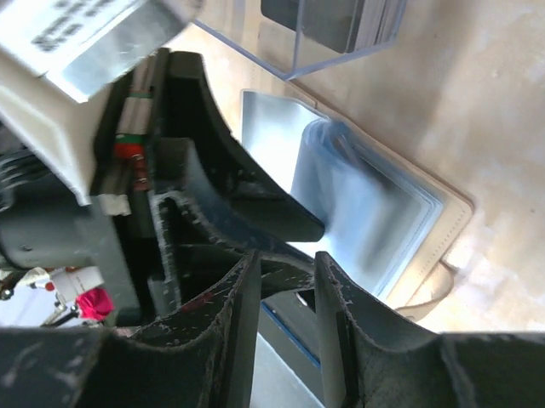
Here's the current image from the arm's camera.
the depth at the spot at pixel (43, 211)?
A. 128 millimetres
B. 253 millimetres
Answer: A
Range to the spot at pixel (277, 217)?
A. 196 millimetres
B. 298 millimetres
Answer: A
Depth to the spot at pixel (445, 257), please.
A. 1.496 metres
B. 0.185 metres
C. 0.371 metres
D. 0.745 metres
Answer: B
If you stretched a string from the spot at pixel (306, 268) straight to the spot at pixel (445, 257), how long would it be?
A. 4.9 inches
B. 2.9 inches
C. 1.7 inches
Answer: B
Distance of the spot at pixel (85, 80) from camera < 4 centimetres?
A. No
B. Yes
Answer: A
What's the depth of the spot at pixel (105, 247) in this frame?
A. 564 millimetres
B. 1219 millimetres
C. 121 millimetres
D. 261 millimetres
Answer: C
